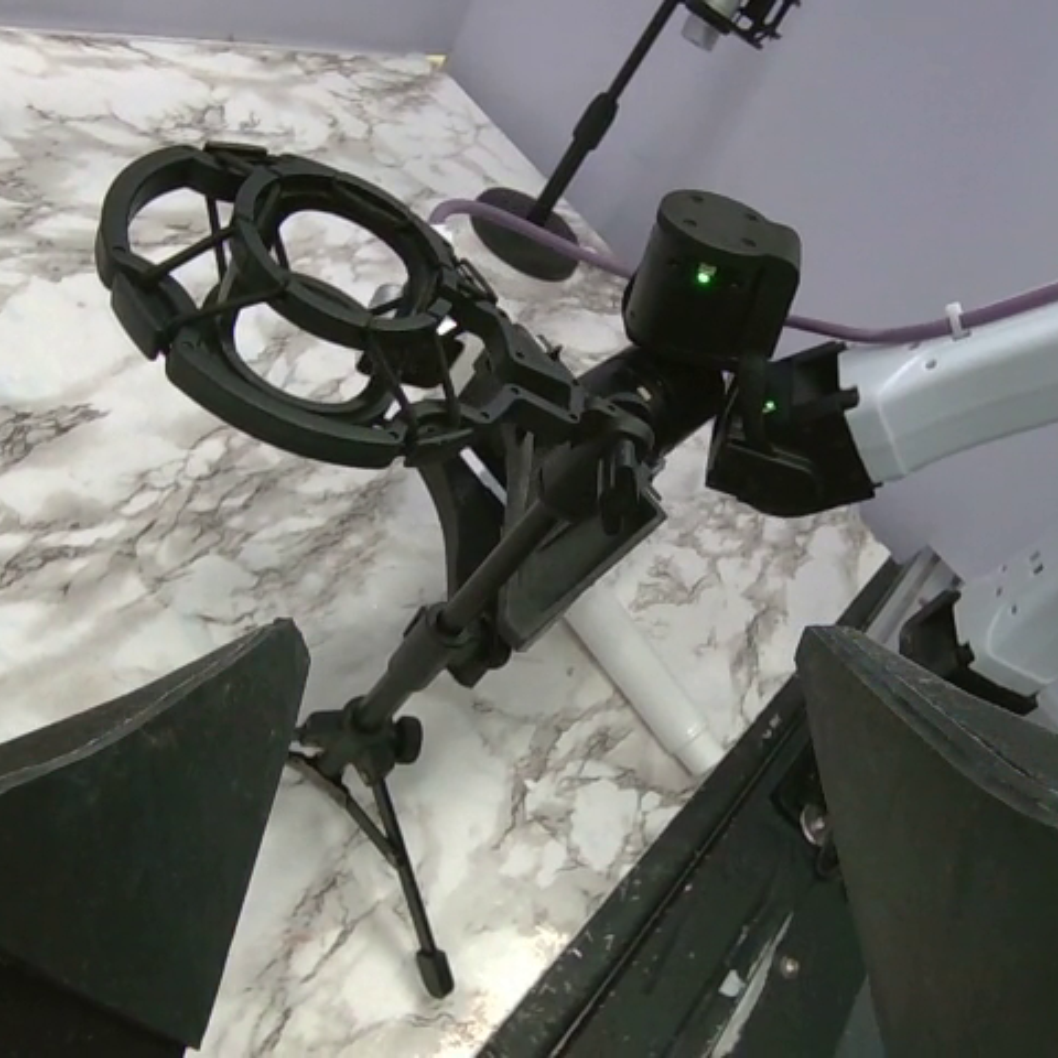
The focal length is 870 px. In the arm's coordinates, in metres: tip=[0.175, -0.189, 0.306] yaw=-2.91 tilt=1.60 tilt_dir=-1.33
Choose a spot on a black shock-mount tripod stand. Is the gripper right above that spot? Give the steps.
Black shock-mount tripod stand: pixel (571, 446)
Where the gripper would land: (196, 1012)
Offset right in the picture ≈ 0.021 m
Offset up in the picture ≈ 0.096 m
Picture right, in the arm's axes = (cos(yaw), sin(yaw)) = (cos(-2.91), sin(-2.91)) = (-0.973, -0.230)
Picture up, in the arm's axes = (-sin(yaw), cos(yaw)) = (0.230, -0.973)
Move = offset right * picture right + offset up * picture up = 0.021 * (-0.973, -0.230) + 0.096 * (0.230, -0.973) = (0.002, -0.098) m
Goal = tip + move = (0.175, -0.189) + (0.002, -0.098) = (0.177, -0.287) m
Distance to move = sqrt(0.002^2 + (-0.098)^2) = 0.098 m
Lined up (within 0.02 m)? 0.098 >= 0.02, so no
